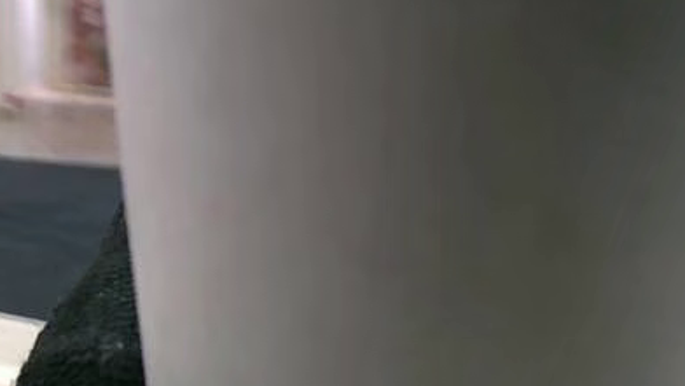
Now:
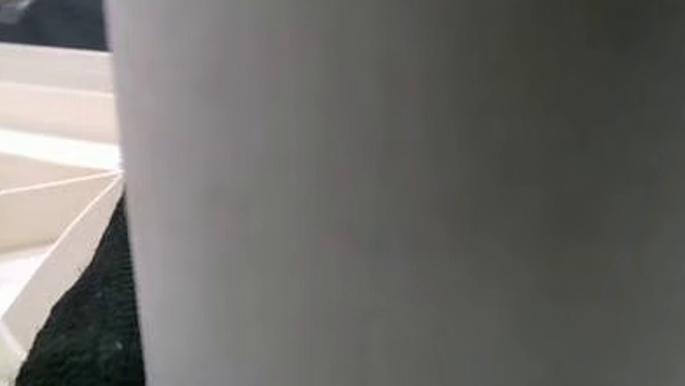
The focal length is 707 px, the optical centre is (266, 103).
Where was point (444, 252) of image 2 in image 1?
out of view
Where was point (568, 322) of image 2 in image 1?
out of view
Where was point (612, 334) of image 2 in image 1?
out of view
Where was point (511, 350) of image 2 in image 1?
out of view
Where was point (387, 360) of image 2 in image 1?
out of view
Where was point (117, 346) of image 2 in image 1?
on the gripper
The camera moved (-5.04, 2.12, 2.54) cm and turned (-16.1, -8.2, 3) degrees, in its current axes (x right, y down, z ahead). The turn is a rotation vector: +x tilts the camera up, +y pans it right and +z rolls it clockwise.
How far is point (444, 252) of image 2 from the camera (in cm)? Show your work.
Match in image 1: out of view, so can't triangulate
Estimated depth ≈ 4.8 cm
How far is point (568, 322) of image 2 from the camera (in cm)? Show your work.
Match in image 1: out of view, so can't triangulate
Estimated depth ≈ 5.0 cm
